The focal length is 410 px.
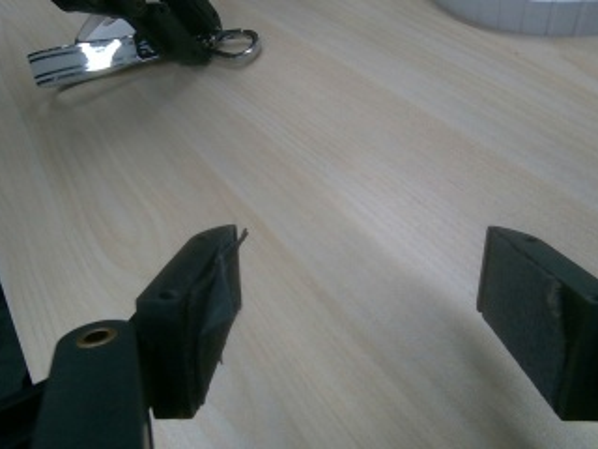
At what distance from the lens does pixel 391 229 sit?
0.484ft

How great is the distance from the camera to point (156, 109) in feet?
0.73

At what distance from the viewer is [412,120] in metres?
0.17

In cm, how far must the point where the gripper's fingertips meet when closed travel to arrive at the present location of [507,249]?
4.0

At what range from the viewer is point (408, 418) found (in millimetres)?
118

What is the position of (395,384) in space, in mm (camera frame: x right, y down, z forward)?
(30, 50, 124)

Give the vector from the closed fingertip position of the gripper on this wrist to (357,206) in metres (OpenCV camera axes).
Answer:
(0.008, -0.015, 0.045)

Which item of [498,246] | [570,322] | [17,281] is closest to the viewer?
[570,322]

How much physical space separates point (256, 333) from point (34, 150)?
0.619 ft

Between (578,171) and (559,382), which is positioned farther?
(578,171)

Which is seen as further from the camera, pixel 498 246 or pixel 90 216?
pixel 90 216

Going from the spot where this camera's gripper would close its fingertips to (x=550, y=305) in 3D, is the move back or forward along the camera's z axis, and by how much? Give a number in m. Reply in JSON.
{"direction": "back", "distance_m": 0.039}

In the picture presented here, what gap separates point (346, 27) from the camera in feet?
0.67

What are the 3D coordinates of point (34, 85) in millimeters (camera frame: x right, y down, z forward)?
(-175, -93, 278)

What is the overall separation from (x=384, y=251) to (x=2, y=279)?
18.4 centimetres

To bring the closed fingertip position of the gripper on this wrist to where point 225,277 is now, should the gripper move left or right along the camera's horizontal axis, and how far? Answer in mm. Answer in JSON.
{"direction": "left", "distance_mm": 31}

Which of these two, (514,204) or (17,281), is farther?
(17,281)

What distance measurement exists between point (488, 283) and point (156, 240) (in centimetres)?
13.9

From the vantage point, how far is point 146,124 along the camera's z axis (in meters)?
0.22

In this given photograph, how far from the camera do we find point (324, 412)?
12.7 cm

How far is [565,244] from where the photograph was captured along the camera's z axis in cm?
12.6

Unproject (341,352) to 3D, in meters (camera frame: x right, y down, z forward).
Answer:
(0.014, 0.042, 0.134)

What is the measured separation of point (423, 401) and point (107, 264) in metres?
0.14

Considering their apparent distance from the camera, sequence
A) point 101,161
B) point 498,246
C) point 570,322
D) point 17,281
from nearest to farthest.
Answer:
point 570,322, point 498,246, point 17,281, point 101,161

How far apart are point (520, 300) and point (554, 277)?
0.01m

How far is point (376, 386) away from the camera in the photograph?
0.12 m

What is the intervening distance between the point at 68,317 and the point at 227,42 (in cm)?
16.3
